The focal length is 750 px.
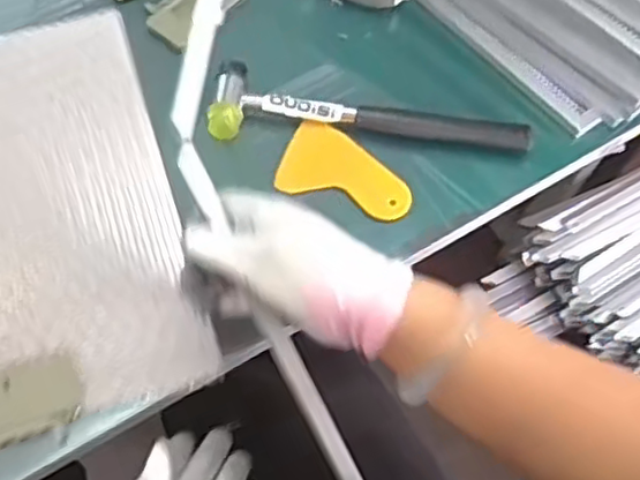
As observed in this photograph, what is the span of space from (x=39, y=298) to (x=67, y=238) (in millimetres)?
50

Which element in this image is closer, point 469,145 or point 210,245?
point 210,245

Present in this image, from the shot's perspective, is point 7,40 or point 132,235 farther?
point 7,40

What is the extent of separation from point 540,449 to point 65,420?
0.287 metres

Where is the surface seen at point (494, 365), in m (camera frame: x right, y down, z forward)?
(0.095, 0.070, 0.424)

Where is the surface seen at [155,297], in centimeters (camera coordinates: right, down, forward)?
(-11.6, 4.0, 51.5)

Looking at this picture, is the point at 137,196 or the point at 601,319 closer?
the point at 137,196

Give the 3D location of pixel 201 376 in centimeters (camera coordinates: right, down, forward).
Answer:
(-8.0, 9.1, 49.0)

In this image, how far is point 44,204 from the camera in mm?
542

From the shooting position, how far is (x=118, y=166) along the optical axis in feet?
1.831

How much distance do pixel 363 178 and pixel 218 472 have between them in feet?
0.786

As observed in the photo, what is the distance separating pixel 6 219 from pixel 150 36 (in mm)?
197

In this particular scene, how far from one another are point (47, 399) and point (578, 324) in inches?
18.91

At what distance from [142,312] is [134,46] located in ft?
0.759

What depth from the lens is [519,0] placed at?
0.608 meters

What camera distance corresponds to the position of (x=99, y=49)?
0.609 metres

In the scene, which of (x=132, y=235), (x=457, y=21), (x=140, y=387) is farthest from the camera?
(x=457, y=21)

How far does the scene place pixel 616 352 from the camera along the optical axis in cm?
69.8

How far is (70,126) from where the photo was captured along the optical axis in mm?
574

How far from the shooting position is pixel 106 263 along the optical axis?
0.526 meters

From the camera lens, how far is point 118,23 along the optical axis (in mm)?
619

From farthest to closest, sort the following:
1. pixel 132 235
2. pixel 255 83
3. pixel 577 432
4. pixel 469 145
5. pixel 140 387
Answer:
pixel 255 83
pixel 469 145
pixel 132 235
pixel 140 387
pixel 577 432

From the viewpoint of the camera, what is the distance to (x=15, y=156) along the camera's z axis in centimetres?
55.8
